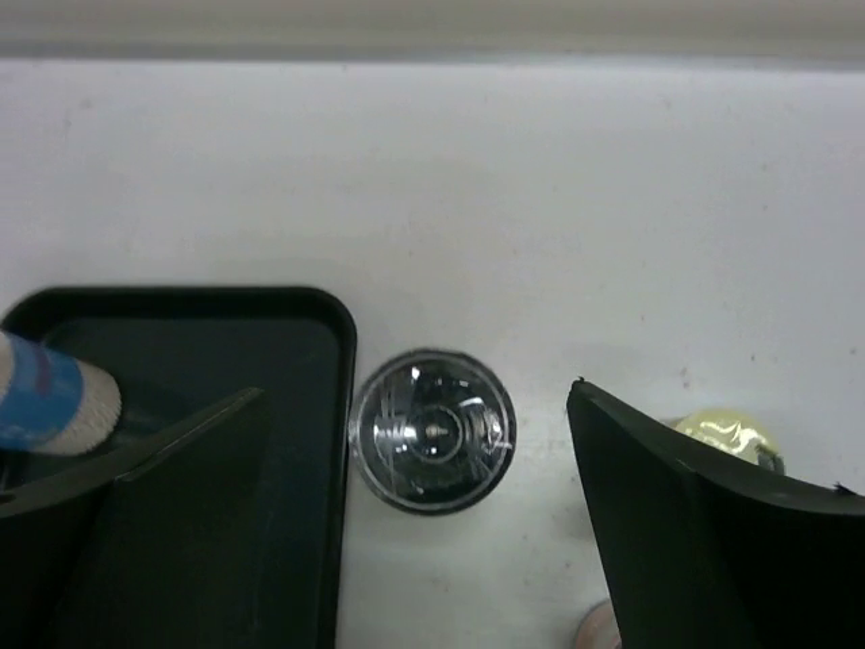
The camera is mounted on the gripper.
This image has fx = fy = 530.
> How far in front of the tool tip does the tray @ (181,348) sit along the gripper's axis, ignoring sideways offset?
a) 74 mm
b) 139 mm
b
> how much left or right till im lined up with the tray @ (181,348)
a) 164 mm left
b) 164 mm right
a
